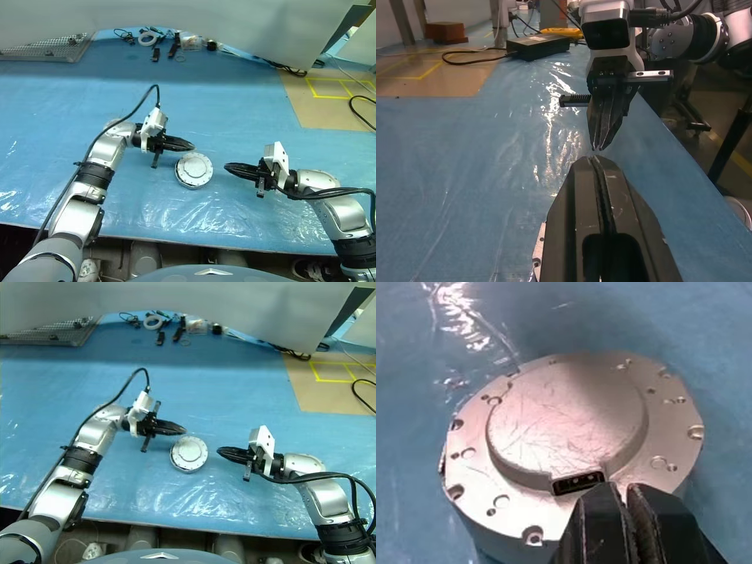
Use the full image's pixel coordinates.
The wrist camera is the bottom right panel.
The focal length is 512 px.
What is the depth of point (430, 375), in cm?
29.1
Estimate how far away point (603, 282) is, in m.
0.333
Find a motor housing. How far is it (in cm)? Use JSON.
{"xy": [494, 540], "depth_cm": 16.6}
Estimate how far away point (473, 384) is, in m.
0.277
